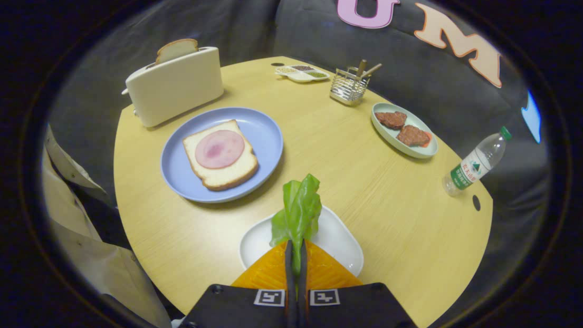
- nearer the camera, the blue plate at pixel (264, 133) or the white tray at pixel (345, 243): The white tray.
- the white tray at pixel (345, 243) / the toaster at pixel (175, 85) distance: 17.8 inches.
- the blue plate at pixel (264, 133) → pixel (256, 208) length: 6.1 inches.
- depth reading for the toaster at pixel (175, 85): 10.5 inches.
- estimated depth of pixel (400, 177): 11.5 inches.
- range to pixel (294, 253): 4.4 inches.
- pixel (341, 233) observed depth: 8.0 inches.
